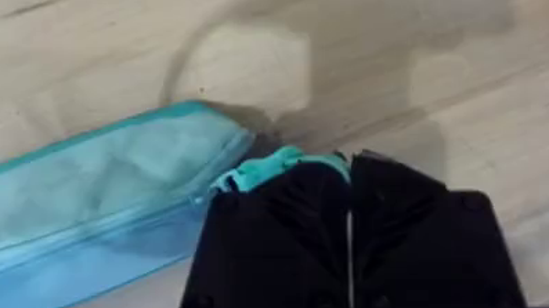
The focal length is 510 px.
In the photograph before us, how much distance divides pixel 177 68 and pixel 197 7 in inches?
1.45

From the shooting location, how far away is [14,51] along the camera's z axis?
0.996 feet

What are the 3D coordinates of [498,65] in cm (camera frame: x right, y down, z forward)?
(13.9, -5.5, 29.7)

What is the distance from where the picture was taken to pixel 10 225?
0.809ft

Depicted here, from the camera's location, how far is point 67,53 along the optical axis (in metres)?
0.30

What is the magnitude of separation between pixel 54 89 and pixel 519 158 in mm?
281

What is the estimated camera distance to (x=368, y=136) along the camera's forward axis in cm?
30.5

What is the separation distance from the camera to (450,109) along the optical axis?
30.2 centimetres

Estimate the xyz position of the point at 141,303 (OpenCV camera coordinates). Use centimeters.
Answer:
(-7.8, 8.9, 32.3)

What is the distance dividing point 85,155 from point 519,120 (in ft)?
0.82

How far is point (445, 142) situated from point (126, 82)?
0.19 meters

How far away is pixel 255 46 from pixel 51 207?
0.14 metres

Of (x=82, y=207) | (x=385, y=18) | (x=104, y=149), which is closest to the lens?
(x=82, y=207)

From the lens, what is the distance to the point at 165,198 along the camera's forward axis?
24.1 centimetres

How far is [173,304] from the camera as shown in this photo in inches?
12.73

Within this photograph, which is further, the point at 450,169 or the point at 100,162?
the point at 450,169

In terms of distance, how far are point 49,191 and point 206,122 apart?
3.13 inches

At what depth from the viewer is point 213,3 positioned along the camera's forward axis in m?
0.30

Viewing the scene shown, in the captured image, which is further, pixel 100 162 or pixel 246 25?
pixel 246 25

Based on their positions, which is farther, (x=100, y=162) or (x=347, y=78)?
(x=347, y=78)

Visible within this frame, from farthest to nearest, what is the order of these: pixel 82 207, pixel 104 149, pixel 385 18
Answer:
pixel 385 18, pixel 104 149, pixel 82 207

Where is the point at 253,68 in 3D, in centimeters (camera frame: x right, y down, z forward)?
(-1.2, -5.1, 30.1)

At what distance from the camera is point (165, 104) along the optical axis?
1.000ft
